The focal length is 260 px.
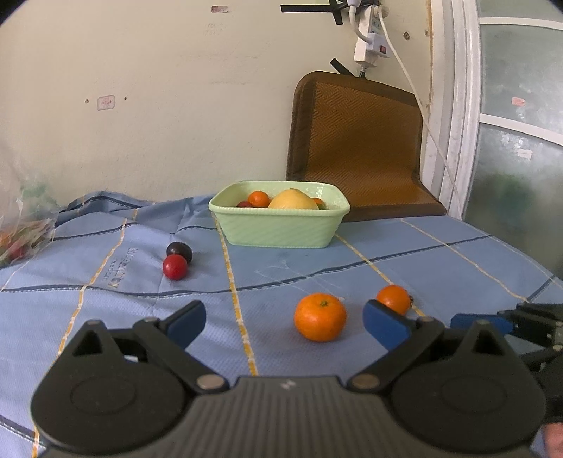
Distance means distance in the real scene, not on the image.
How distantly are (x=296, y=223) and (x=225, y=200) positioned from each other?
131mm

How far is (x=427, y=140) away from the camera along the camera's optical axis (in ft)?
1.98

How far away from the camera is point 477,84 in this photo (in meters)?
0.41

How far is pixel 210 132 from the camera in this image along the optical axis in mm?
423

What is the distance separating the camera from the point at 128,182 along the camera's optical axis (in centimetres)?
40.1

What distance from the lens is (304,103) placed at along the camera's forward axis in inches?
17.04

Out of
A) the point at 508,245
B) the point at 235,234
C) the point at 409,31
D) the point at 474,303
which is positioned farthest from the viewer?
the point at 409,31

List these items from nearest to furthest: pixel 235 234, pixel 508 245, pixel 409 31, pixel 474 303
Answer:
pixel 474 303
pixel 235 234
pixel 508 245
pixel 409 31

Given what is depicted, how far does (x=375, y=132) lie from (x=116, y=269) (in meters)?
0.54

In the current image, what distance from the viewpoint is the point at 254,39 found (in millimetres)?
368

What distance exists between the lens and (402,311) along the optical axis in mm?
197

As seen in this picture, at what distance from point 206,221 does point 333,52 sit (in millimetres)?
418

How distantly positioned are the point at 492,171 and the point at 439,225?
24.1cm

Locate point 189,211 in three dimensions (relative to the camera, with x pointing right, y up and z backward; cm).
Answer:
(-17.4, 5.4, -44.0)

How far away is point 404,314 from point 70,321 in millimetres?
293

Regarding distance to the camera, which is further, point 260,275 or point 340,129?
point 340,129

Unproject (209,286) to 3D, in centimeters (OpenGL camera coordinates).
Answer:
(-7.3, -4.1, -23.5)

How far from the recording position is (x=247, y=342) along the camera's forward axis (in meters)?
0.18

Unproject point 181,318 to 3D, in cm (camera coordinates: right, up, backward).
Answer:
(-4.7, -3.4, -10.5)

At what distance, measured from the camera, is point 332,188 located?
15.75 inches

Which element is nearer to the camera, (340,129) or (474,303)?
(474,303)

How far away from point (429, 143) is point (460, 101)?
6.11 inches

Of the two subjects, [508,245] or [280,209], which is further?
[508,245]
